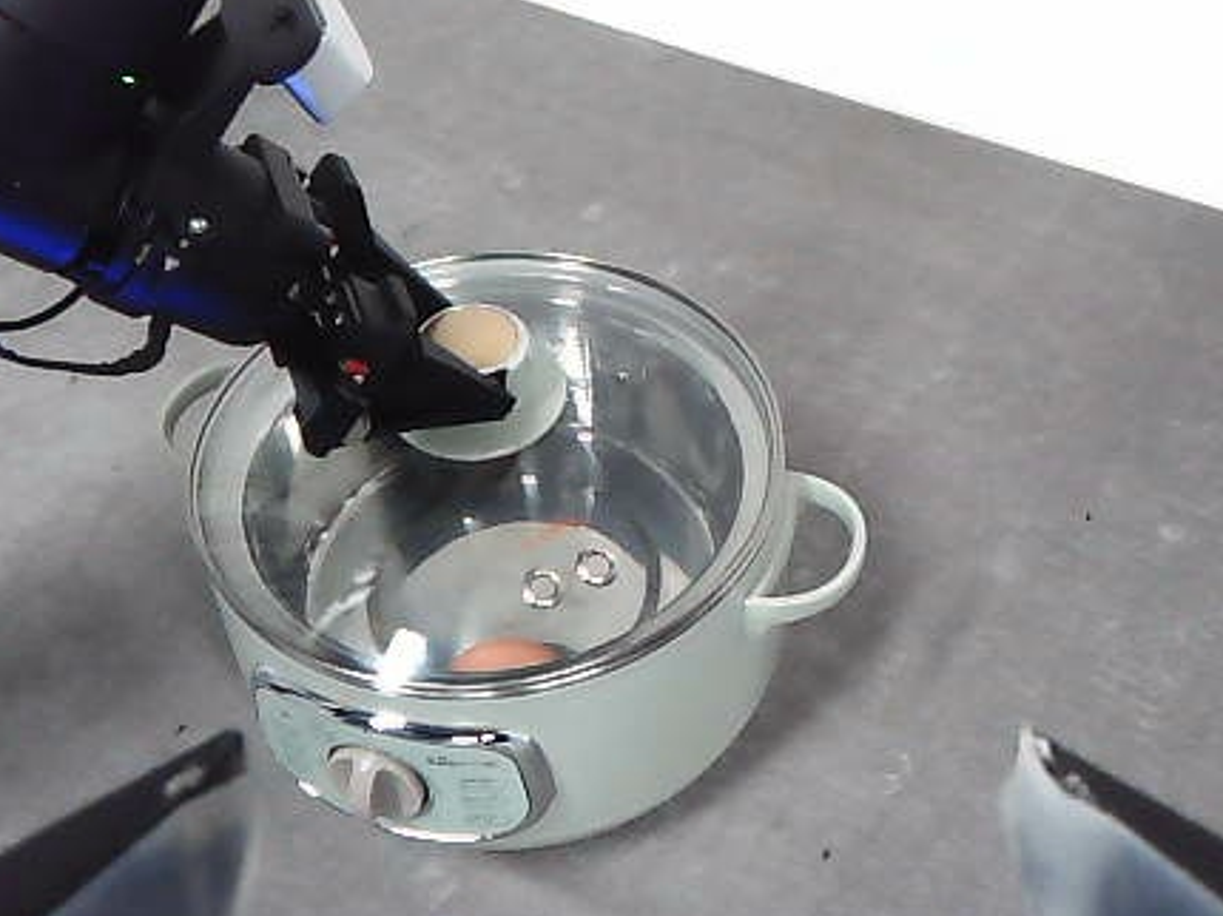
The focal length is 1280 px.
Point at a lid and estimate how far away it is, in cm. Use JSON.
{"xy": [405, 570], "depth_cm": 62.1}
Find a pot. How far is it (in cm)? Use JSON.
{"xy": [476, 704], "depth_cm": 44.6}
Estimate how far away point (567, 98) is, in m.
0.935
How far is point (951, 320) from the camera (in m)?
0.765
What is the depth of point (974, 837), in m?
0.553
